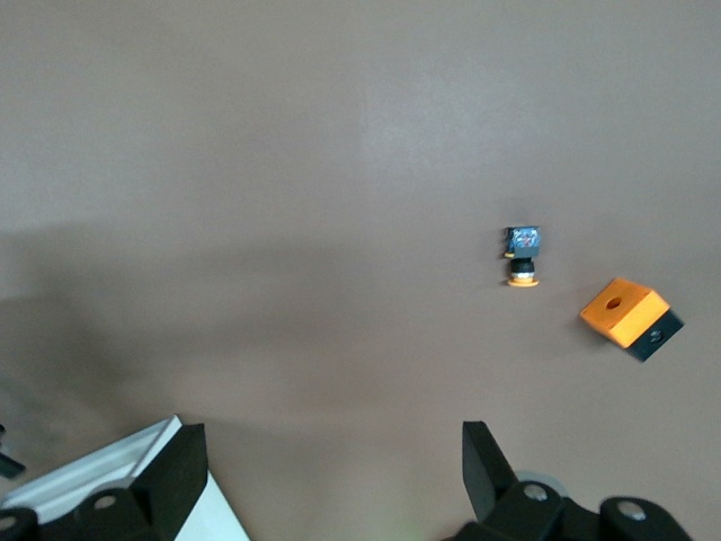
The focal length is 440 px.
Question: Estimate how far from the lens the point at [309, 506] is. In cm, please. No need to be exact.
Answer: The camera is 66 cm from the point at [309, 506].

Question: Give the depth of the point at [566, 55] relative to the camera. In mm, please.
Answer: 534 mm.

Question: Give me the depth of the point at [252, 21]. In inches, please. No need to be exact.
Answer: The camera is 20 in from the point at [252, 21].

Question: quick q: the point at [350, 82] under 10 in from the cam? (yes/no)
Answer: No

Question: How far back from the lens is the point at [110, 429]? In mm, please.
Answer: Depth: 620 mm.

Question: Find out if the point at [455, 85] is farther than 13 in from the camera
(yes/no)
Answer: Yes

